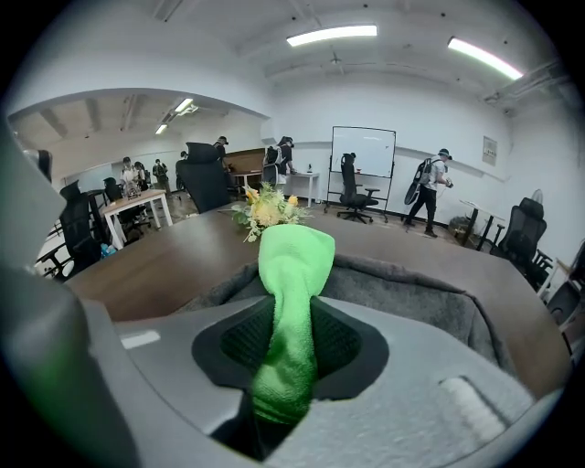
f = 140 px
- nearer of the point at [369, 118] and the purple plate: Purple plate not visible
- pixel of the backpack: [410, 292]
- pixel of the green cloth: [292, 312]
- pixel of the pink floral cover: No pink floral cover in view
